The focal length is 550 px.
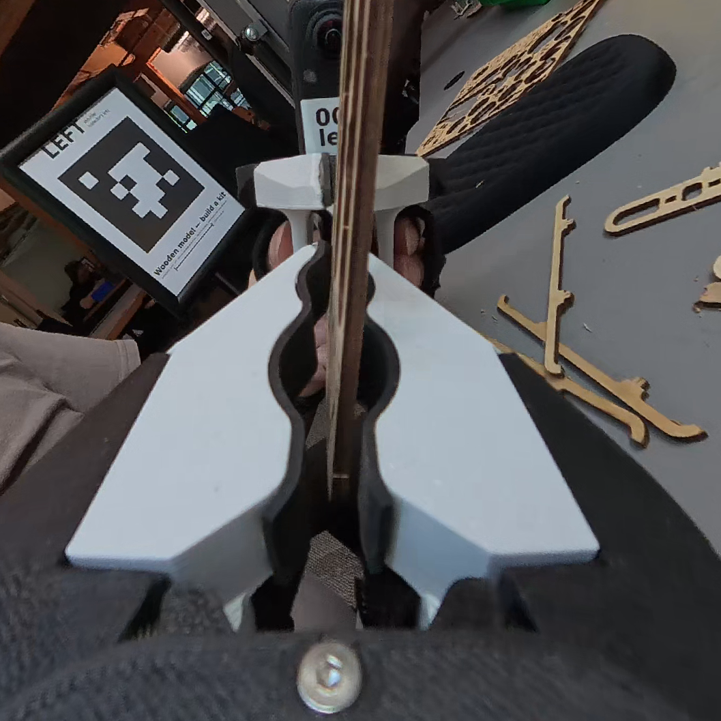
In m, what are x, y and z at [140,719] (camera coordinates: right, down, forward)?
(-0.019, 0.030, 0.051)

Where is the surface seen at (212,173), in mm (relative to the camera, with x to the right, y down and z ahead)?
(-241, -306, 841)

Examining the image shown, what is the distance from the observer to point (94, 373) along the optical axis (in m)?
0.396

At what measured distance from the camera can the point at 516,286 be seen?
0.275m

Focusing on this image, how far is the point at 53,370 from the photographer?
0.383 meters

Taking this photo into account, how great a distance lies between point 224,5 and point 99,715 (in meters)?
0.911

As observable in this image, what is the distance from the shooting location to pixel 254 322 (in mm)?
102

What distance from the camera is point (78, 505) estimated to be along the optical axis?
71 millimetres

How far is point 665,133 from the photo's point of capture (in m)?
0.265

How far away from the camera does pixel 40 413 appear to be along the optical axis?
32.4cm

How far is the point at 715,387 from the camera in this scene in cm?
16.6

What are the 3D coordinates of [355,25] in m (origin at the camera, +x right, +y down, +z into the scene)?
(-0.001, -0.050, 0.076)

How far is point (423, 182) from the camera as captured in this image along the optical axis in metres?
0.183
